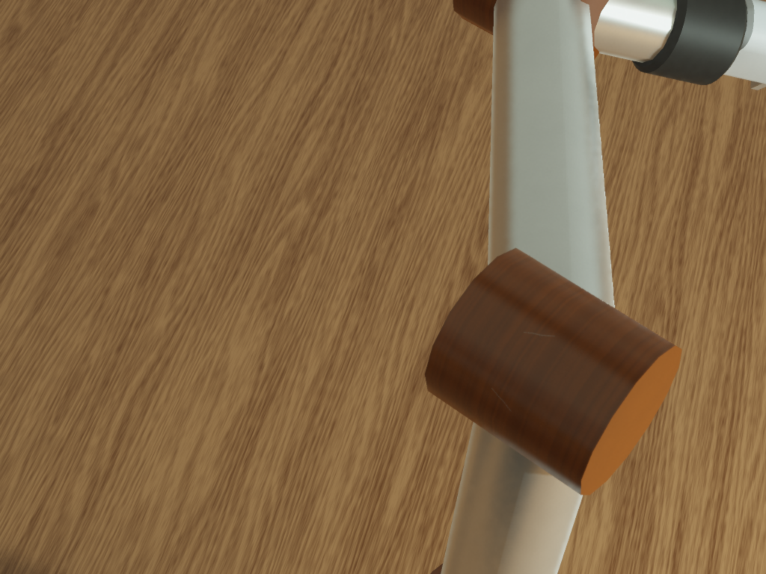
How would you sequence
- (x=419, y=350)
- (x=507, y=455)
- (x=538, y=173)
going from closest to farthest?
(x=507, y=455), (x=538, y=173), (x=419, y=350)

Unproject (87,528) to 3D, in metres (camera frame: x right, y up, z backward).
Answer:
(-0.197, -0.161, -0.951)

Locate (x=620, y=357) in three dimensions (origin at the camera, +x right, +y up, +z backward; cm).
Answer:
(8.5, -2.5, -51.0)

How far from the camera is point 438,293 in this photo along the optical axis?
43.16 inches

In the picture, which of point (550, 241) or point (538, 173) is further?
point (538, 173)

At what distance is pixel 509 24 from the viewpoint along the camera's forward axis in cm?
71.7

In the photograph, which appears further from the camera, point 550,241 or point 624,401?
point 550,241

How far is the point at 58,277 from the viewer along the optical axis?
1.089 metres

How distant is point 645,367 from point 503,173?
144mm

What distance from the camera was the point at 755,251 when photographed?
1139 mm

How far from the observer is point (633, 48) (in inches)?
31.02

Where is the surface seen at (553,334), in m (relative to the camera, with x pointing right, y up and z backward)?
(0.062, -0.017, -0.516)

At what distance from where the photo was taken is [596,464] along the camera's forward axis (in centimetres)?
52.2

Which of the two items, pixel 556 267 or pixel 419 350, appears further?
pixel 419 350

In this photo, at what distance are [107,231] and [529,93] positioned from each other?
547 millimetres

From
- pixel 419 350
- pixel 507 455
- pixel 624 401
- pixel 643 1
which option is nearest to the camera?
pixel 624 401

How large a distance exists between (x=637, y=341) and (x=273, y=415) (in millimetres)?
534

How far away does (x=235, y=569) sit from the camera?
93.6 centimetres

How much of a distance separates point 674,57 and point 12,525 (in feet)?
1.716

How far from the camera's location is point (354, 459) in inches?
39.21

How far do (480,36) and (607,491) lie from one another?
0.483 meters

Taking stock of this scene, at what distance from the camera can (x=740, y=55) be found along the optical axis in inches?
31.82

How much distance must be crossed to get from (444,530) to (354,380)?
13.8 cm
